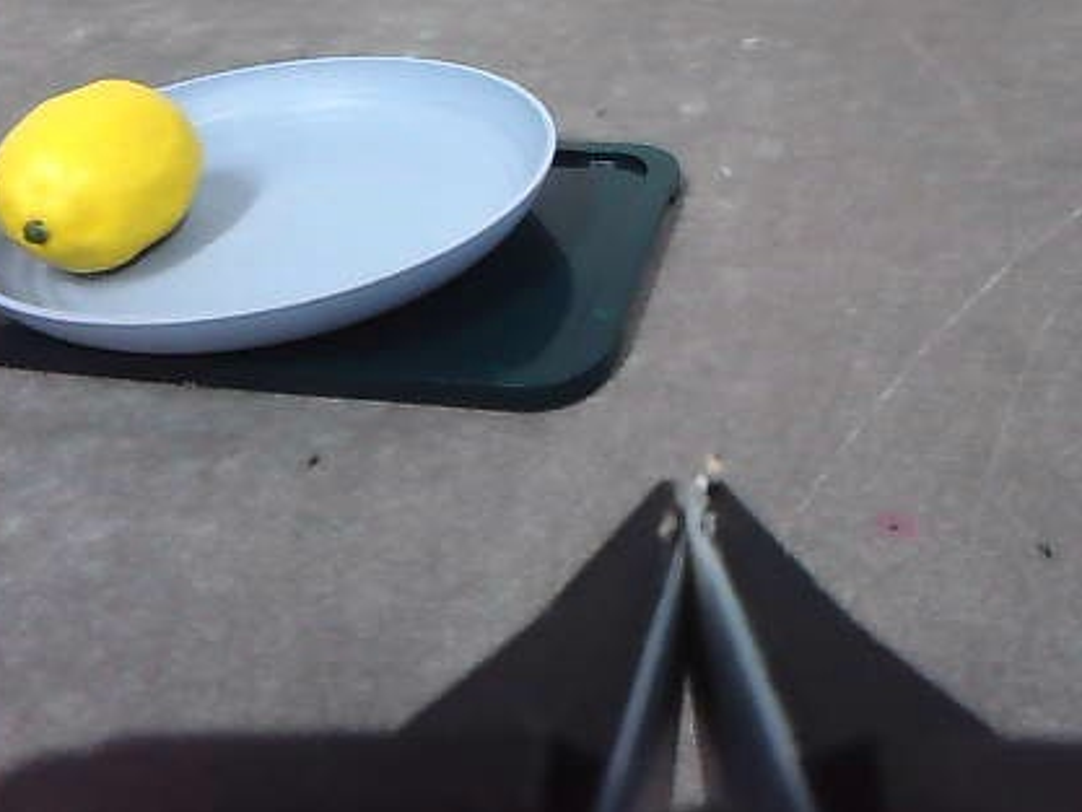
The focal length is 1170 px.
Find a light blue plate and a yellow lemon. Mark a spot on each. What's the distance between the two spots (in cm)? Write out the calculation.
Light blue plate: at (374, 182), depth: about 43.7 cm
Yellow lemon: at (94, 172), depth: about 36.7 cm
Difference across the image: about 6.8 cm
Depth difference = 43.7 - 36.7 = 7.0 cm
Distance = sqrt(difference across the image^2 + depth difference^2) = sqrt(6.8^2 + 7.0^2) = 9.8 cm
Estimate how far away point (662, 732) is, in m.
0.106
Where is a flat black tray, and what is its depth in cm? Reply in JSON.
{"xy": [556, 291], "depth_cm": 38.2}
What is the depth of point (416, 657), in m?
0.266
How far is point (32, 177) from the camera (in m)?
0.361
